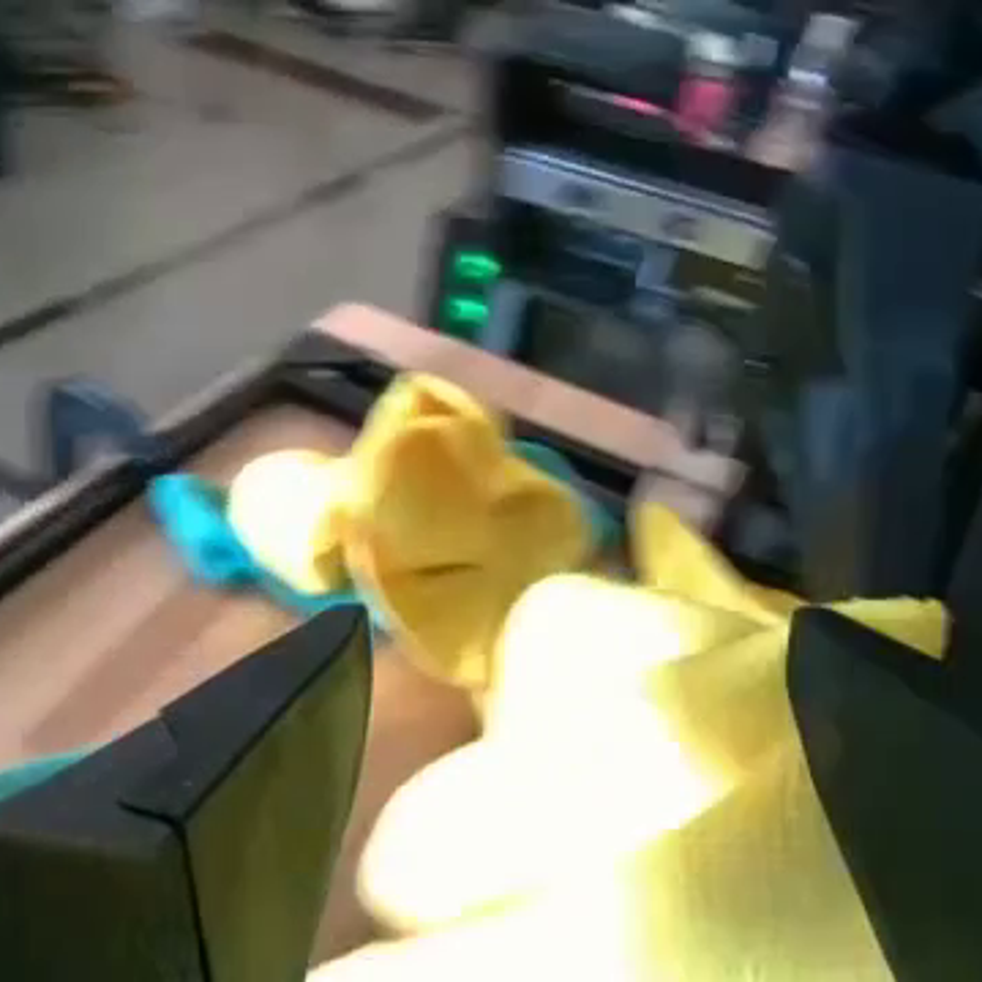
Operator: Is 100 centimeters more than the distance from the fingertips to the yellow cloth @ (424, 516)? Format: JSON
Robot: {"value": true}
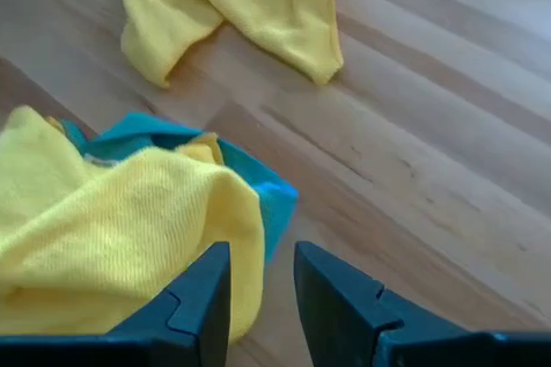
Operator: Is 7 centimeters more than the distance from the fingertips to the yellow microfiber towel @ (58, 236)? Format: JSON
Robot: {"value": false}
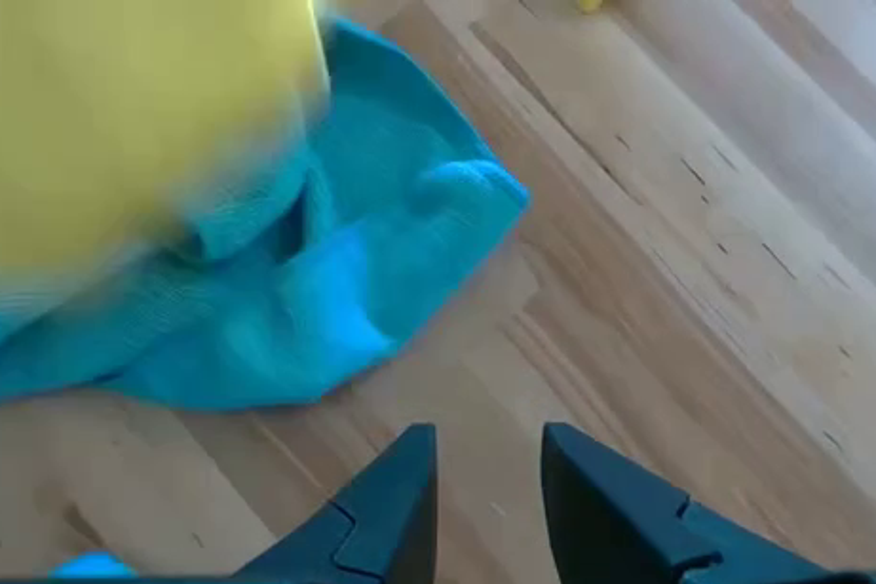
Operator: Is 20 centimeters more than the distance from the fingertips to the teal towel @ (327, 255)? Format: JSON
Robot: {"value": true}
